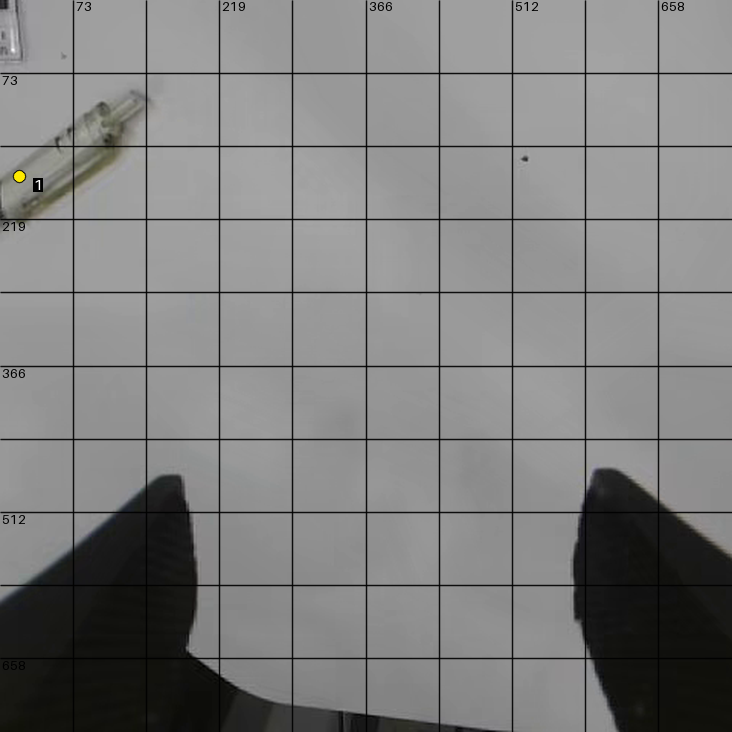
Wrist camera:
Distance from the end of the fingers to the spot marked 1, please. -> 187 millimeters.
